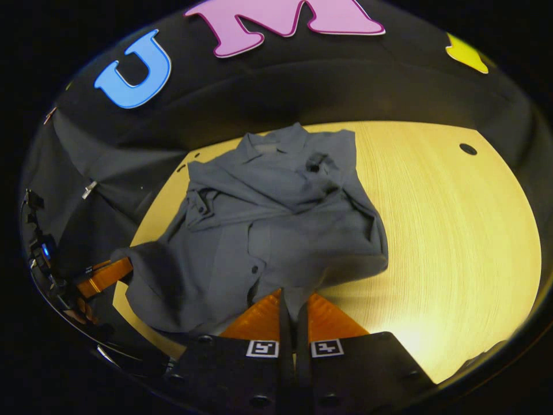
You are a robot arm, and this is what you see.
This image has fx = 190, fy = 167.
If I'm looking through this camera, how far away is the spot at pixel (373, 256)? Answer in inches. About 8.5 in from the camera.
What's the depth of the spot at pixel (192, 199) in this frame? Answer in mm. I'd say 401 mm.
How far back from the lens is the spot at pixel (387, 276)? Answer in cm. It's 20.1 cm away.
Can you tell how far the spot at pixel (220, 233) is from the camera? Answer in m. The camera is 0.346 m from the spot at pixel (220, 233).
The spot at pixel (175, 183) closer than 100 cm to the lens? Yes.
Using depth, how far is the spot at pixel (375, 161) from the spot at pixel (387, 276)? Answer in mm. Around 270 mm.
